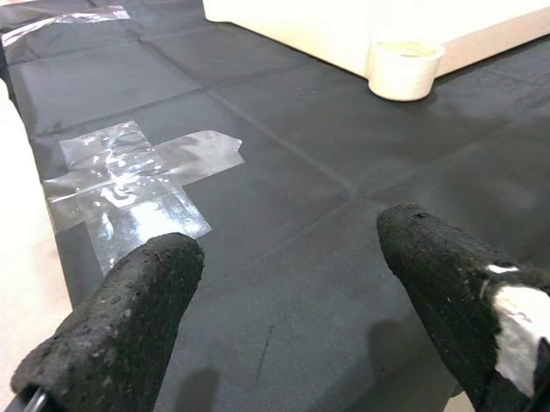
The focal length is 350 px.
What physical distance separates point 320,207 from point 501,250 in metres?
0.101

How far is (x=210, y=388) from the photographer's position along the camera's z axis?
0.456 feet

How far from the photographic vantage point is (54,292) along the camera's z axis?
173 millimetres

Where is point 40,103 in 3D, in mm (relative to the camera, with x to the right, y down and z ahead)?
(-224, -102, 320)

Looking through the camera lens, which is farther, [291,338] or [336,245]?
[336,245]

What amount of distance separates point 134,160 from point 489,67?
35.7cm

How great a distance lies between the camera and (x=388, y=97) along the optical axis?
0.987 feet

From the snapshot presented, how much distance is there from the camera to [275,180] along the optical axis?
0.229m

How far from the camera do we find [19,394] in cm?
5.0

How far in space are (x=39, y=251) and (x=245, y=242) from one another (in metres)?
0.118

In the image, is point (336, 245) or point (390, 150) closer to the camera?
point (336, 245)

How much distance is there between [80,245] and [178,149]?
99mm

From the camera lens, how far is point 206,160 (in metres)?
0.248

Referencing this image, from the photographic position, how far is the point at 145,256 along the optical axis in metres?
0.079

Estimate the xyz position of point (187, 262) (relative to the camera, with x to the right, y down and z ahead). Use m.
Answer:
(-0.024, 0.014, 0.092)

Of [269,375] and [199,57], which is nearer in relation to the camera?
[269,375]

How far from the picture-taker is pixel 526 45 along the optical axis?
15.43 inches

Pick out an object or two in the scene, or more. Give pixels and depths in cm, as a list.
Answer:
- socket (405, 69): 28.4 cm
